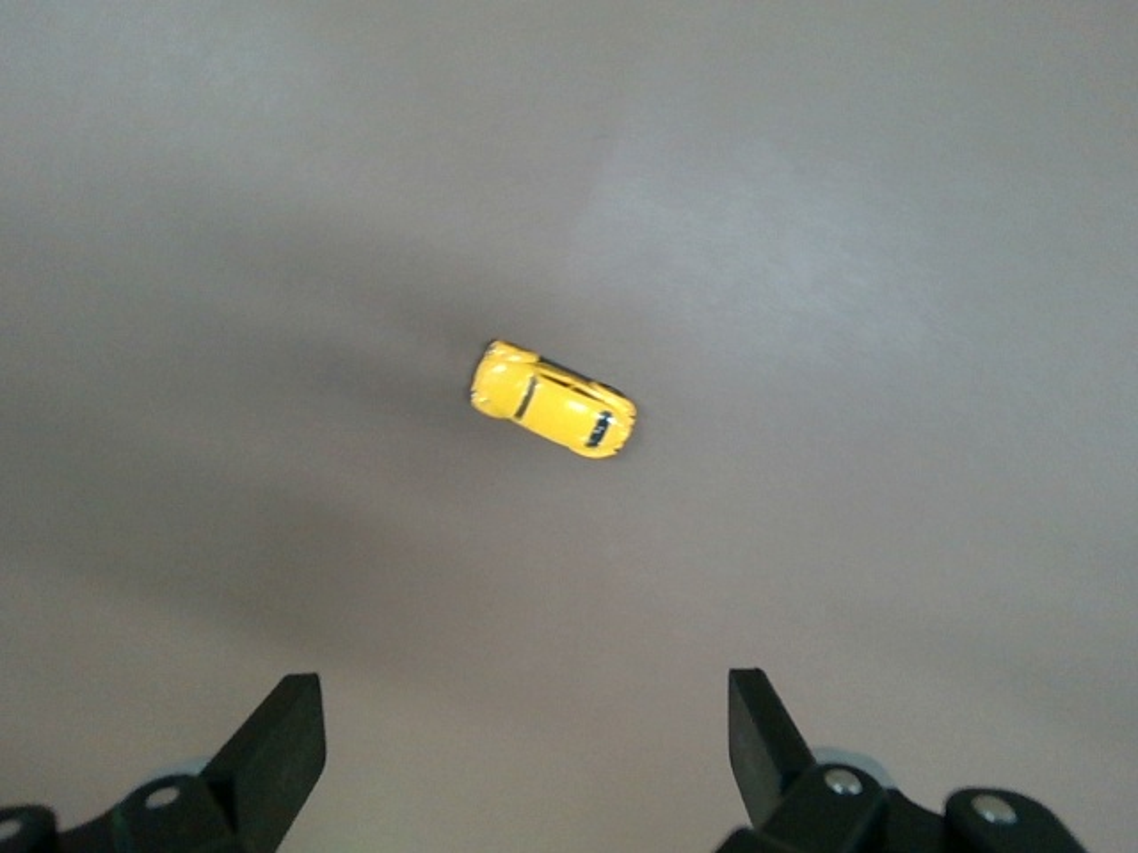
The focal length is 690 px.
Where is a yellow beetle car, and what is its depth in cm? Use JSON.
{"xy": [520, 386], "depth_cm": 42.0}
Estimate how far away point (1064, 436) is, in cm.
43.7
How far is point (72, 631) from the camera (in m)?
0.522
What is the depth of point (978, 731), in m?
0.486
